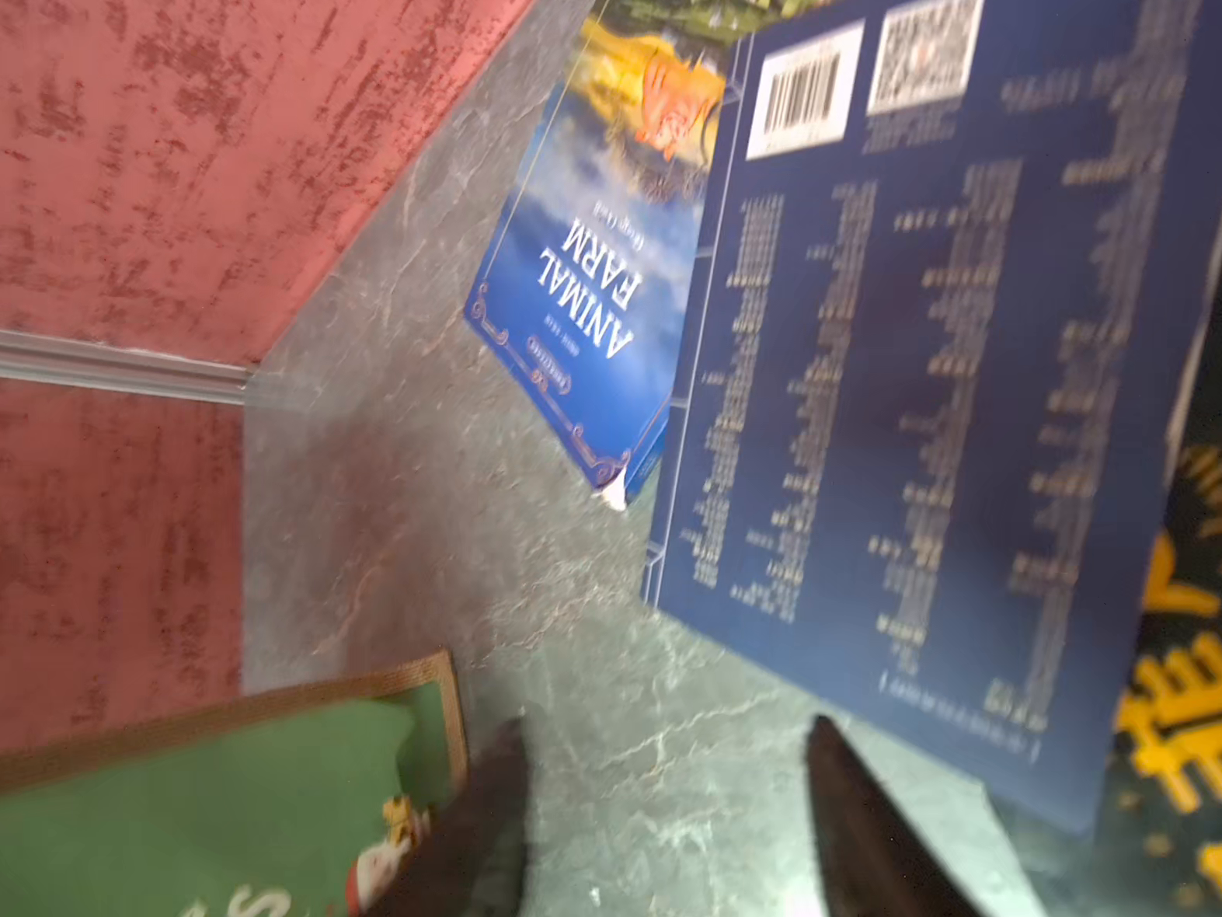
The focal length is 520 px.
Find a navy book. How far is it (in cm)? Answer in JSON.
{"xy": [977, 163], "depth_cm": 12.7}
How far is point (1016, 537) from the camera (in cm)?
11.7
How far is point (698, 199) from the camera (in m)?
0.203
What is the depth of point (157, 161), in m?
0.381
